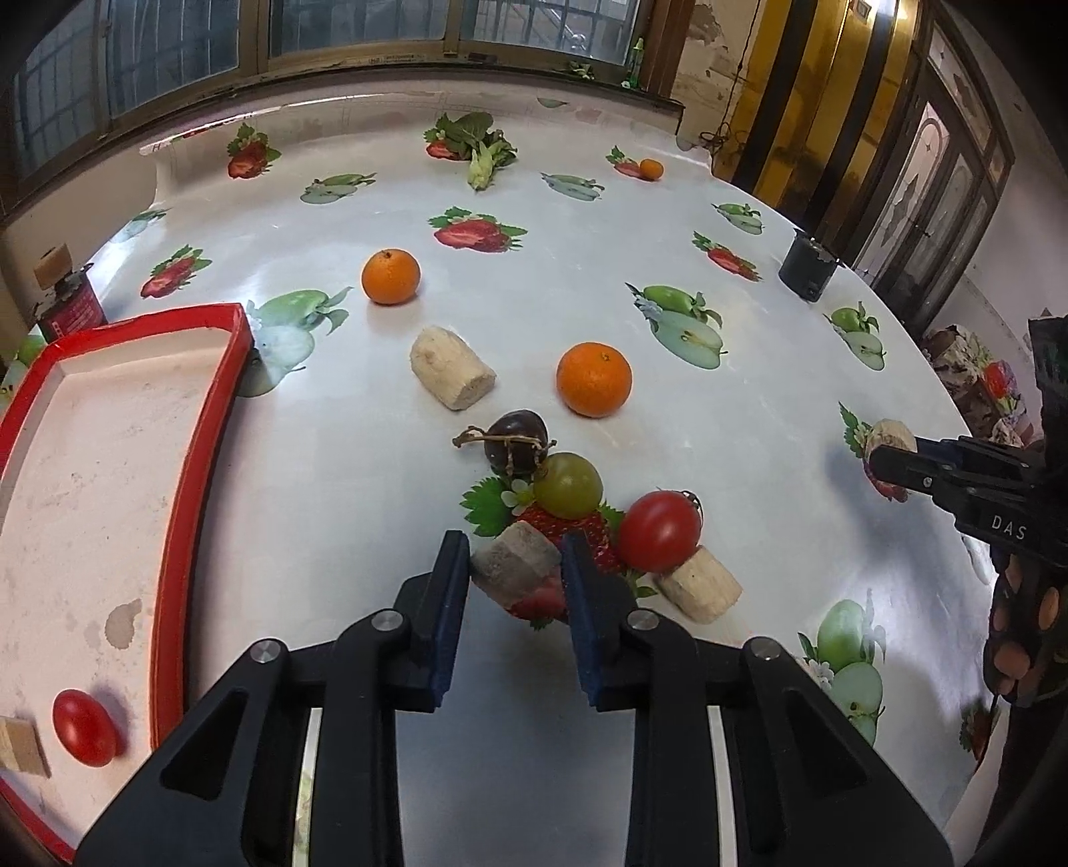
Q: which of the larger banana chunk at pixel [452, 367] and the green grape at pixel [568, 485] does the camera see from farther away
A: The larger banana chunk is farther.
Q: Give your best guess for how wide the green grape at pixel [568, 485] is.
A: 2.8 cm or so.
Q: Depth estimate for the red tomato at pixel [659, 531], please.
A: 14.0 cm or so.
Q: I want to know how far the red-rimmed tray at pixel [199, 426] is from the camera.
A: 13.3 cm.
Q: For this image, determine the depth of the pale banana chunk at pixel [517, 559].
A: Its depth is about 10.9 cm.
